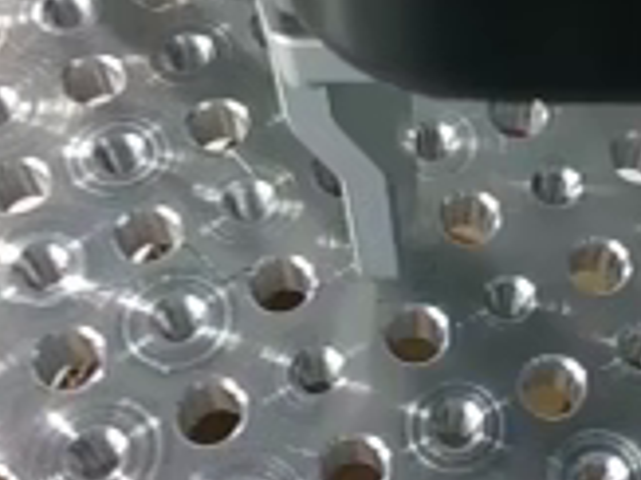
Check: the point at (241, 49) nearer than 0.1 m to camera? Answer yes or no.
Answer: No.
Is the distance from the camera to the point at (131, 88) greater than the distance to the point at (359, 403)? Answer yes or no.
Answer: Yes.
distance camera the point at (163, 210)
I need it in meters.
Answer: Approximately 0.176 m.
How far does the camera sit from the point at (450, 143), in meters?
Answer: Approximately 0.180 m.
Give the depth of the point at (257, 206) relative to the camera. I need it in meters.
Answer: Approximately 0.176 m.
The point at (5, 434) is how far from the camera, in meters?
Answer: Approximately 0.162 m.
